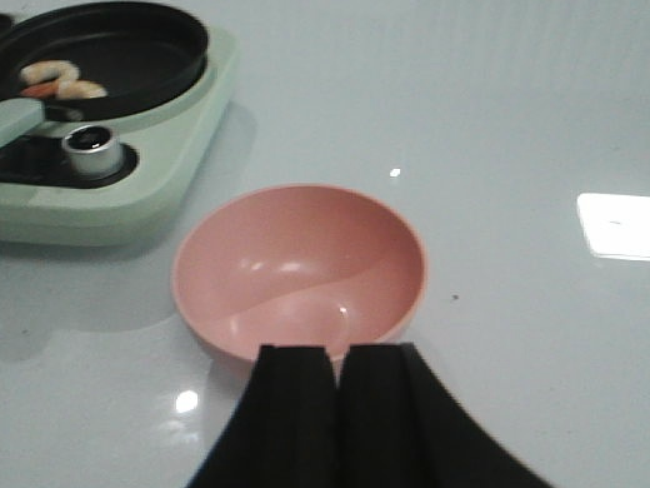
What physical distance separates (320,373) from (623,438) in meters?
0.28

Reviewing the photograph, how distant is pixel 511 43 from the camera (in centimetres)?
65.4

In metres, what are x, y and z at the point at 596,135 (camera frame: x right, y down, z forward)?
(0.231, -0.092, 0.523)

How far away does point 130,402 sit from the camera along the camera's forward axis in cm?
33.5

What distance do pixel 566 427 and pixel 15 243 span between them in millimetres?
362

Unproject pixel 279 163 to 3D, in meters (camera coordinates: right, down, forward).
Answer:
(-0.037, -0.065, 0.495)

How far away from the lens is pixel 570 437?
0.32 metres

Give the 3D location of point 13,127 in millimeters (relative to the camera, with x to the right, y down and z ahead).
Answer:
(-180, -67, 356)

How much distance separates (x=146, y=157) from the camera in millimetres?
399

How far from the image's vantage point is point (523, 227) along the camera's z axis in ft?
1.44

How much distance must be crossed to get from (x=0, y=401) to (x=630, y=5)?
754mm

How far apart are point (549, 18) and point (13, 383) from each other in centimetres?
64.9

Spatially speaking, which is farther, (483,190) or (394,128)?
(394,128)

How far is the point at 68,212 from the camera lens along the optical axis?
0.36 m

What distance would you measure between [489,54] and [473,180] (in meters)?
0.22

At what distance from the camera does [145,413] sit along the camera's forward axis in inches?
13.01

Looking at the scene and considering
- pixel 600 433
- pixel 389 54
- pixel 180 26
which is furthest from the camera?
pixel 389 54

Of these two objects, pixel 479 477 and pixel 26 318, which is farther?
pixel 26 318

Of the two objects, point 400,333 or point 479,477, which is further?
point 400,333

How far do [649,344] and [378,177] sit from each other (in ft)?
0.72

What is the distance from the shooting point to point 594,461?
311mm

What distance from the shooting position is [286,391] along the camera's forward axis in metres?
0.09

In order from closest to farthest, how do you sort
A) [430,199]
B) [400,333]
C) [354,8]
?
[400,333], [430,199], [354,8]
